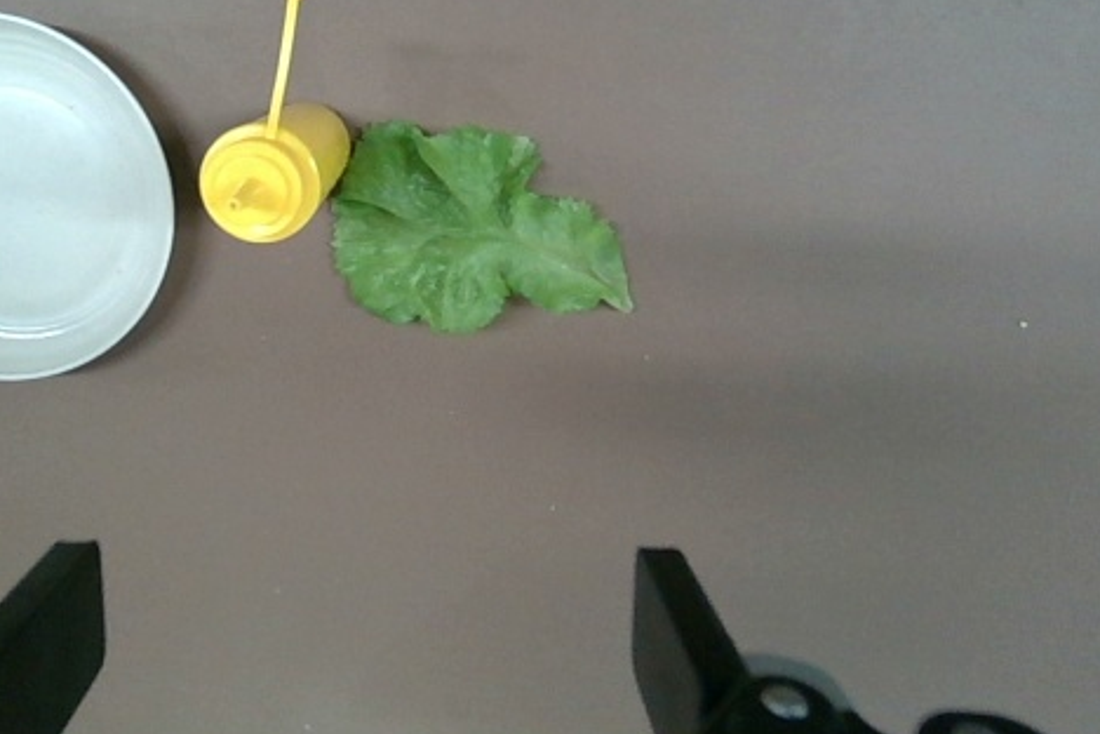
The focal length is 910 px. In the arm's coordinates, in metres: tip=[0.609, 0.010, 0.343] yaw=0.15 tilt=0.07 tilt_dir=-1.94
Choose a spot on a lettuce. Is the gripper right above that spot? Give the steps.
Lettuce: pixel (466, 229)
Going straight down, the gripper lands at: (430, 240)
Gap right in the image ≈ 0.020 m
Gap up in the image ≈ 0.006 m
Image right, in the arm's axes = (cos(yaw), sin(yaw)) = (cos(0.15), sin(0.15)) = (0.989, 0.149)
Image up, in the arm's axes = (-sin(yaw), cos(yaw)) = (-0.149, 0.989)
Move = gap right × image right + gap up × image up = 0.020 × (0.989, 0.149) + 0.006 × (-0.149, 0.989) = (0.019, 0.009) m
New position = tip + move = (0.609, 0.010) + (0.019, 0.009) = (0.628, 0.019) m
Distance to move = √(0.019² + 0.009²) = 0.021 m
Lined up (within 0.02 m)? 0.021 ≥ 0.02, so no
